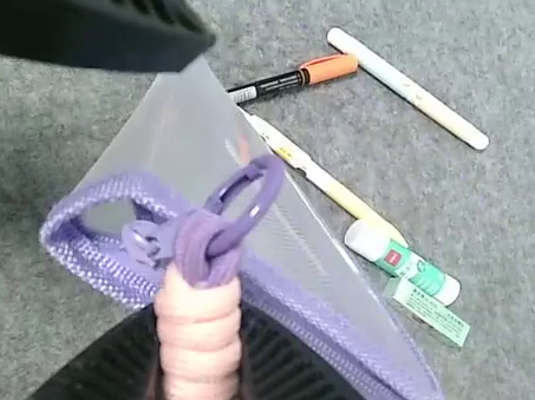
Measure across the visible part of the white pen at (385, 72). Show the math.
Actual size ~ 14.2 cm
Opposite edges: (328, 31), (486, 146)
Size in pixels = sqrt((486 - 328)**2 + (146 - 31)**2) = 195 px
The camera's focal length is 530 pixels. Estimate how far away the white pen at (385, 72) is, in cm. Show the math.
Depth = focal length * actual size / size in pixels = 530 * 14.2 / 195 = 38.6 cm
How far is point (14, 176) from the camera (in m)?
0.287
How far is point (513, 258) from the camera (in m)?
0.387
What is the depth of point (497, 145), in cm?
40.2
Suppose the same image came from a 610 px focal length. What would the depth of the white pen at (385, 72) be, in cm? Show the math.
Depth = focal length * actual size / size in pixels = 610 * 14.2 / 195 = 44.4 cm
